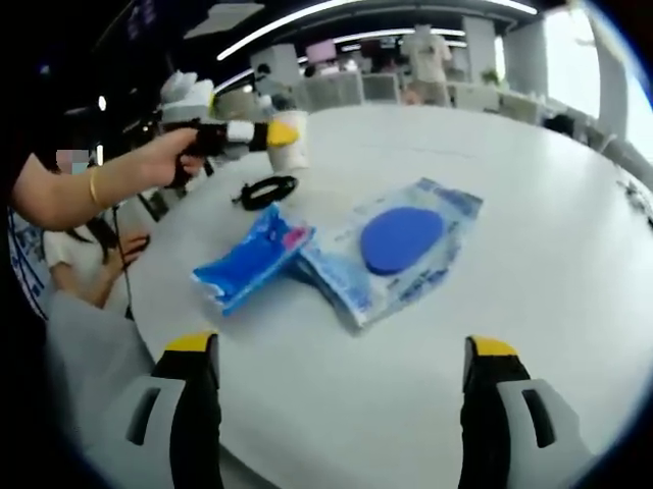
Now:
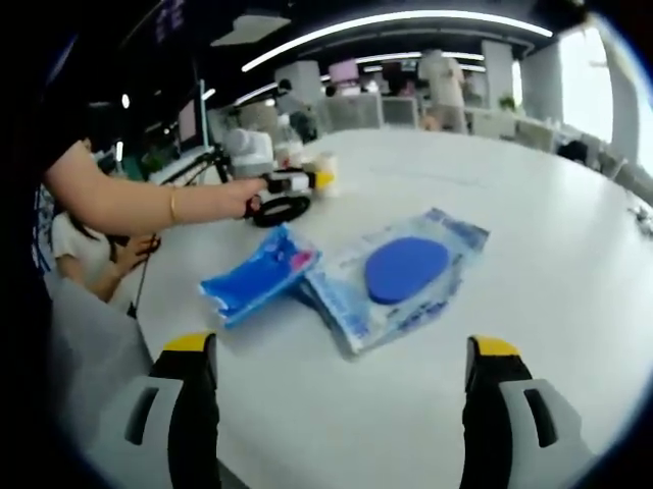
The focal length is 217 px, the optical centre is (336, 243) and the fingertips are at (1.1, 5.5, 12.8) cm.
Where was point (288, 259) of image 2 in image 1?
[280, 238]
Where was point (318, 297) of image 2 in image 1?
[317, 274]
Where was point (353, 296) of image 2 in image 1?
[352, 270]
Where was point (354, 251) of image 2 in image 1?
[348, 224]
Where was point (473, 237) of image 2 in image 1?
[466, 204]
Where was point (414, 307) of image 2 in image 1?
[415, 276]
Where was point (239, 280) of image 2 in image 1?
[233, 264]
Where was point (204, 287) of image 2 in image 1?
[198, 275]
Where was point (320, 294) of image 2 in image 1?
[319, 270]
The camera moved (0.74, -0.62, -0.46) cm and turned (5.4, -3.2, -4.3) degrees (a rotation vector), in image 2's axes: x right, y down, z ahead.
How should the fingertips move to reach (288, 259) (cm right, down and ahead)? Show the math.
Same point in image 1: (280, 238)
Lens distortion: small
Without the rotation = (280, 238) rotated by (-5.4, 3.2, 4.3) degrees = (292, 255)
Shift in x = 292 − 288 = 4 px, too small to triangulate
Estimated depth ≈ 24.9 cm
Right of the camera ≈ -5.7 cm
Down from the camera ≈ 1.9 cm
Offset = (right, down, depth) − fingertips = (-5.7, 1.9, 24.9) − (1.1, 5.5, 12.8) = (-6.8, -3.6, 12.1) cm
Between the fingers? no
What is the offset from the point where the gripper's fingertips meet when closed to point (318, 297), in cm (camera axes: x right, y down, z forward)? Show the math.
Same point in image 1: (317, 274)
Lens distortion: small
Without the rotation = (317, 274) rotated by (-5.4, 3.2, 4.3) degrees = (326, 294)
Shift in x = 326 − 318 = 8 px, too small to triangulate
Estimated depth ≈ 20.8 cm
Right of the camera ≈ -1.7 cm
Down from the camera ≈ 5.4 cm
Offset = (right, down, depth) − fingertips = (-1.7, 5.4, 20.8) − (1.1, 5.5, 12.8) = (-2.8, -0.1, 8.0) cm
Between the fingers? no
